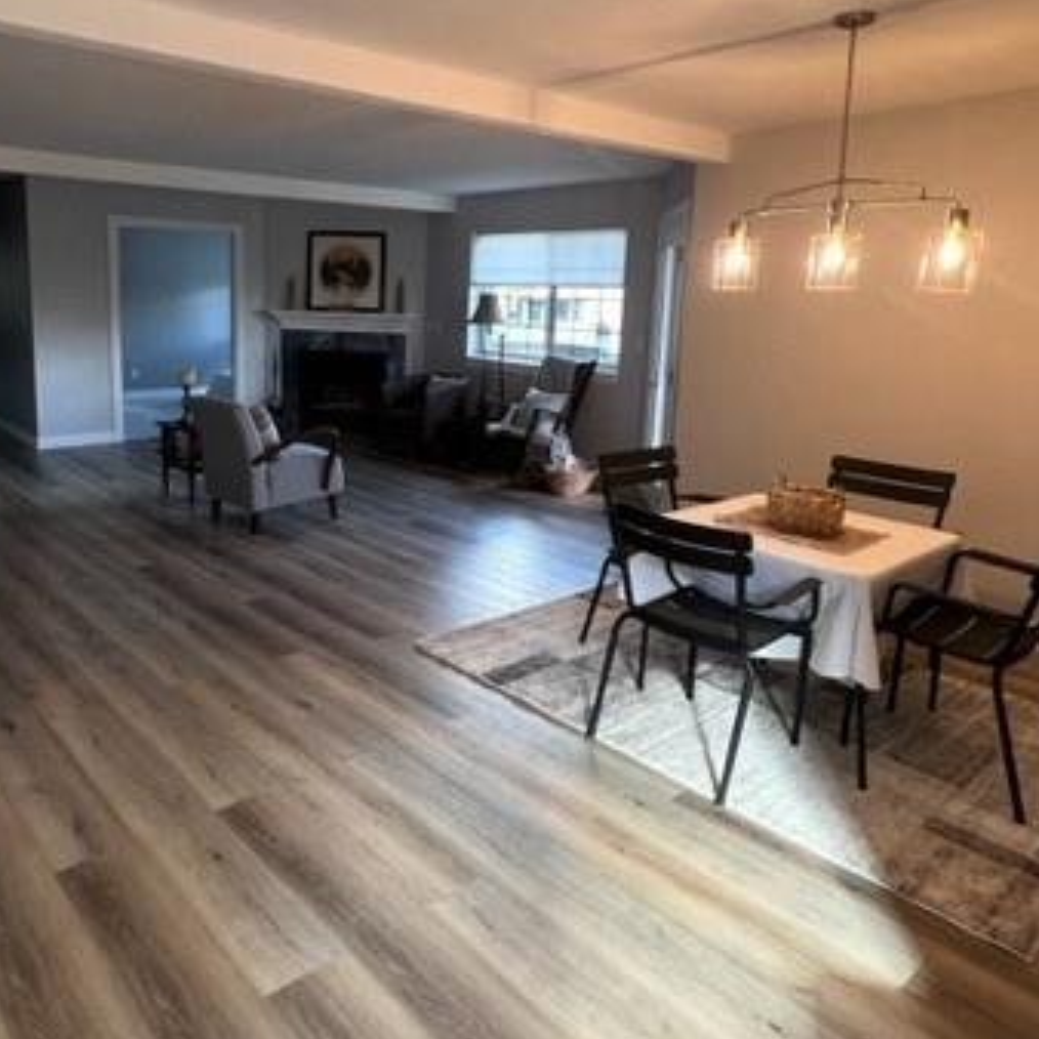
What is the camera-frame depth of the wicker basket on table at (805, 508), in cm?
309.2
